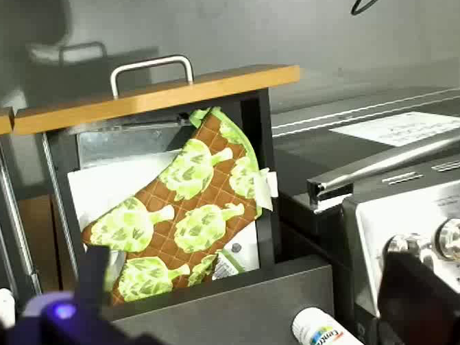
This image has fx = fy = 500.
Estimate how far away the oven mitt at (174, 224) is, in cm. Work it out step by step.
Real size ≈ 26.9 cm
Endpoints: (112, 291), (250, 144)
Size in the image = sqrt((250 - 112)^2 + (291 - 144)^2) = 202 px
Distance = focal length * real size / size in the image = 500 * 26.9 / 202 = 66.6 cm
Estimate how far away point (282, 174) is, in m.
0.865
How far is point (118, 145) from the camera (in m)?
0.672
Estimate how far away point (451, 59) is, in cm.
139.3
